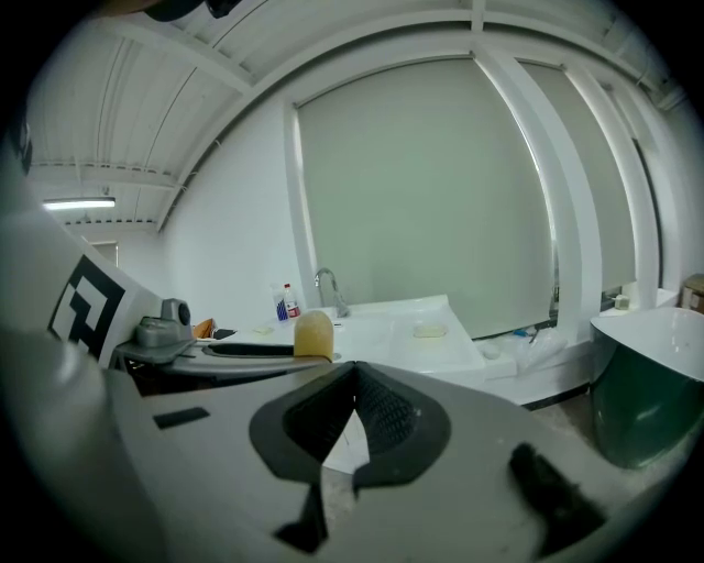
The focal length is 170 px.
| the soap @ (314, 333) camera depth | 12.5 cm |
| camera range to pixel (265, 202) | 100.8 cm |
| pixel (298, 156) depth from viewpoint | 104.5 cm |
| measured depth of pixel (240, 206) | 109.9 cm |
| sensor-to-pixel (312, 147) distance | 101.6 cm |
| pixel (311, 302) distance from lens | 102.6 cm |
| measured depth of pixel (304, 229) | 105.9 cm |
